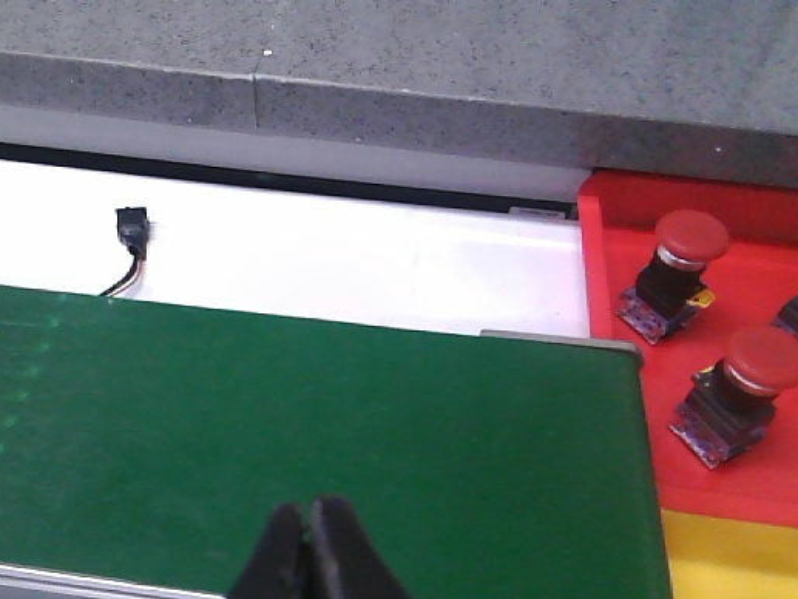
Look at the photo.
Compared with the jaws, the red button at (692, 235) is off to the right.
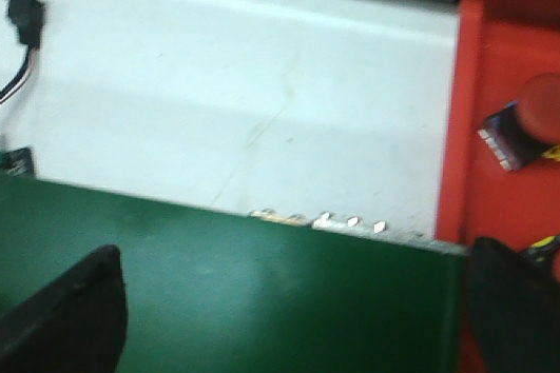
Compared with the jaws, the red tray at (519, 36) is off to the right.
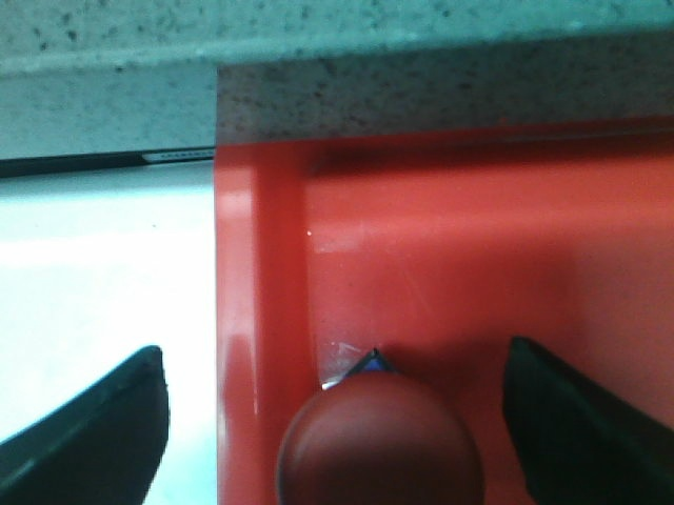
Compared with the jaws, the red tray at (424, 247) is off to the right.
